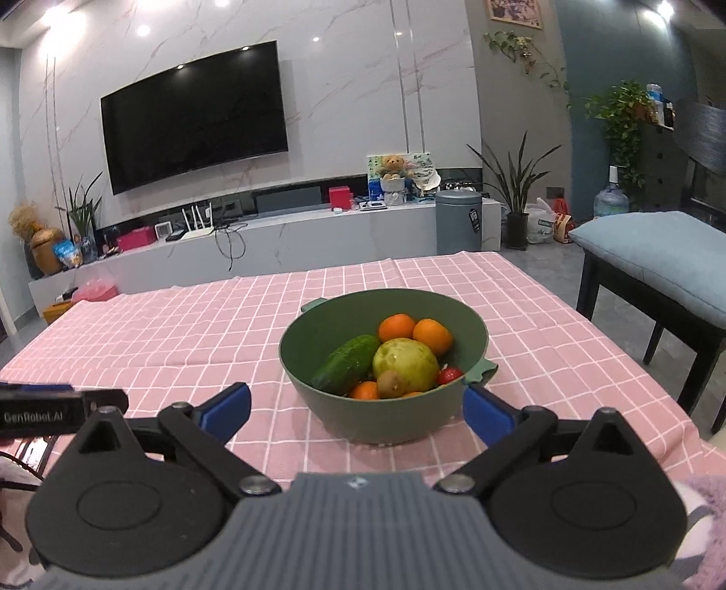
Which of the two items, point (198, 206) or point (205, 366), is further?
point (198, 206)

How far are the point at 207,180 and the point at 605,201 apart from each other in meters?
2.656

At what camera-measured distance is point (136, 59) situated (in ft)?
4.639

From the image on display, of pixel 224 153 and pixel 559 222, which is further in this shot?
pixel 559 222

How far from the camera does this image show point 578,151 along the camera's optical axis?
6.418 feet

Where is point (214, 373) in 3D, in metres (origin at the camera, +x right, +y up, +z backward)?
(-0.193, -0.090, -0.420)

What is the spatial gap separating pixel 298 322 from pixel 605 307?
151.8 cm

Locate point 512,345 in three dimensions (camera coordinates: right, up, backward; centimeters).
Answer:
(20.1, -5.1, -41.1)

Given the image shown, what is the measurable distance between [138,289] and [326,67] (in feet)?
5.977

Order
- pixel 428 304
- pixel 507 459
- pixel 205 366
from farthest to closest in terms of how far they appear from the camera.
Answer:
1. pixel 205 366
2. pixel 428 304
3. pixel 507 459

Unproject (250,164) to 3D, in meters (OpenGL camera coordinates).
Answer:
(-0.665, 0.868, -1.878)

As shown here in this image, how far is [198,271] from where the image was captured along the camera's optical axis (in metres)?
1.872

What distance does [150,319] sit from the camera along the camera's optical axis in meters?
0.603

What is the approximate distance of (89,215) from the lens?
1.792 metres

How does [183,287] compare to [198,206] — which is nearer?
[183,287]

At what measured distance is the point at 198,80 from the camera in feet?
4.985

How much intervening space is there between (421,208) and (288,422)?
1.690 meters

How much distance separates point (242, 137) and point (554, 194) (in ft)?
7.074

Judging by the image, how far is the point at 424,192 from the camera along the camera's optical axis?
194.7 cm

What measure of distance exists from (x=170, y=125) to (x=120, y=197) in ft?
2.117

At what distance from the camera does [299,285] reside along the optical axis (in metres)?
0.672

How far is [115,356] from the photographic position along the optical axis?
1.559ft

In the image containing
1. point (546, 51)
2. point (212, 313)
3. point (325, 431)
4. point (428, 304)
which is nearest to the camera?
point (325, 431)
